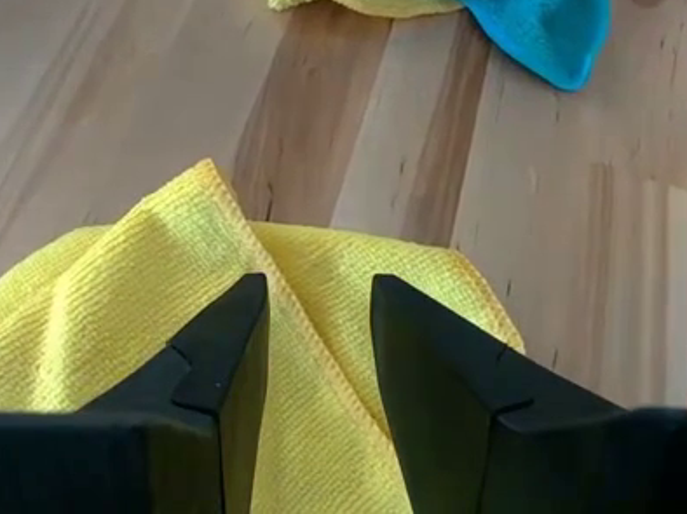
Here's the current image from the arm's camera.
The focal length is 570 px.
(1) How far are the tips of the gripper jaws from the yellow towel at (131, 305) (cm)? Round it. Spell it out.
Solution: Seven centimetres
